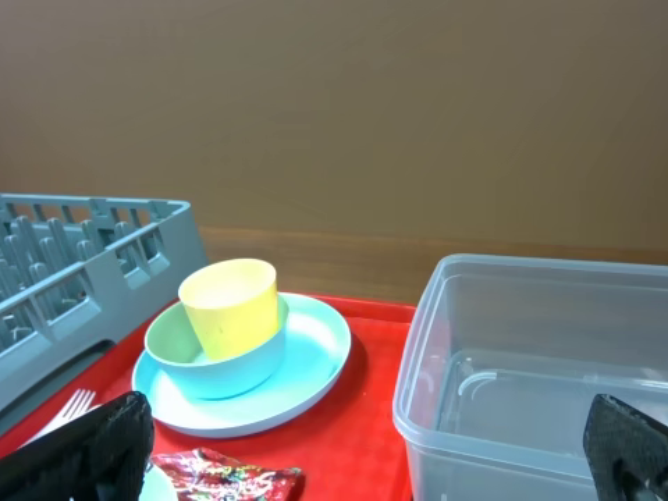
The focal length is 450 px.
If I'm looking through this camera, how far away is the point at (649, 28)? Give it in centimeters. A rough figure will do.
44 centimeters
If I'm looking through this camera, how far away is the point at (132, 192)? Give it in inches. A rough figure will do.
31 inches
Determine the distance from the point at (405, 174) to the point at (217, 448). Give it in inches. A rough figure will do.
16 inches
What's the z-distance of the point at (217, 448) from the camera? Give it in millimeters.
324 millimeters
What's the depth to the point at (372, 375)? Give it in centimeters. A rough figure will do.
38 centimeters
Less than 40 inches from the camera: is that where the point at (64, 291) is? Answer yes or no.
Yes
